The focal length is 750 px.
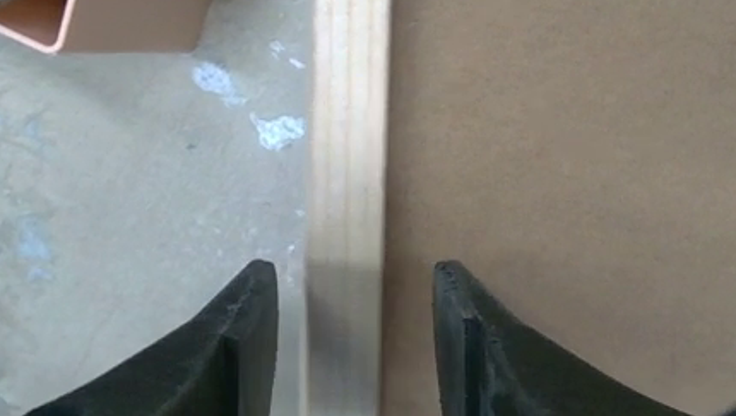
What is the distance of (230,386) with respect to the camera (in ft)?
0.307

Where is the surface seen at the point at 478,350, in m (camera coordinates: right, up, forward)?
(0.014, -0.018, 0.097)

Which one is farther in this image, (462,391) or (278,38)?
(278,38)

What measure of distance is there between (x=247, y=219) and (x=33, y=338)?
0.129 meters

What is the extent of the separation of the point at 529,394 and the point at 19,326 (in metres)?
0.331

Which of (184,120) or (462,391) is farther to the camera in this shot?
(184,120)

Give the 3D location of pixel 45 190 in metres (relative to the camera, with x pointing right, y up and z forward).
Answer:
(-0.146, 0.008, 0.335)

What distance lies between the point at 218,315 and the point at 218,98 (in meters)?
0.208

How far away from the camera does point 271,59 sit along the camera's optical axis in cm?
29.7

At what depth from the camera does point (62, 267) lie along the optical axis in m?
0.340

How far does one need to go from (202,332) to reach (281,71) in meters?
0.206

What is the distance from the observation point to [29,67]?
0.324 meters

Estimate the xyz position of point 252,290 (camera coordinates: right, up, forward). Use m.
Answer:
(-0.019, -0.013, 0.122)

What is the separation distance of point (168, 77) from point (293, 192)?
0.071 meters

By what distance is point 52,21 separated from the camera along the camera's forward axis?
240 mm

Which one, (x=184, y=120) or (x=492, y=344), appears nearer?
(x=492, y=344)

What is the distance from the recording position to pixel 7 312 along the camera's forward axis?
35.3cm

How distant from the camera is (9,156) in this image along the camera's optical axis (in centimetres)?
33.6

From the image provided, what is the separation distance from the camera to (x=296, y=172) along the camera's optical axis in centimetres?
30.4

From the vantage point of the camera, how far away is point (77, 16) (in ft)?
0.721

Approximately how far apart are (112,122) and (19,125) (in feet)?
0.156
